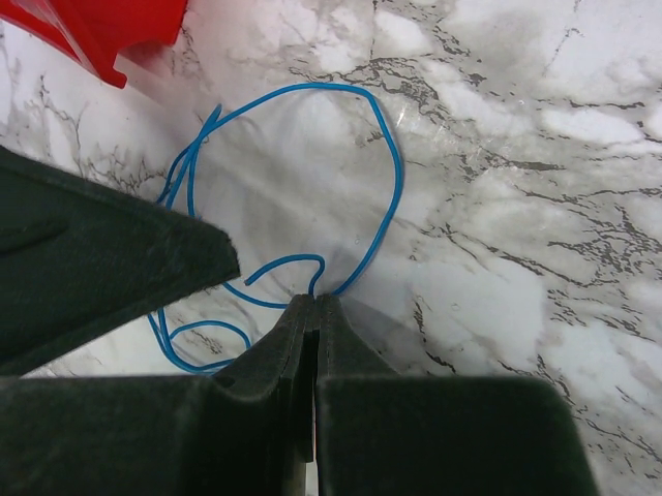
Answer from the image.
[INFO] distance from camera to the spot at pixel (276, 182): 16.4cm
[INFO] distance from camera to the spot at pixel (585, 50): 11.0cm
[INFO] distance from camera to the spot at pixel (589, 289): 11.2cm
[INFO] distance from camera to the spot at pixel (191, 355): 19.4cm
[INFO] distance from camera to the spot at pixel (261, 197): 16.9cm
[INFO] distance from camera to the spot at pixel (560, 69): 11.3cm
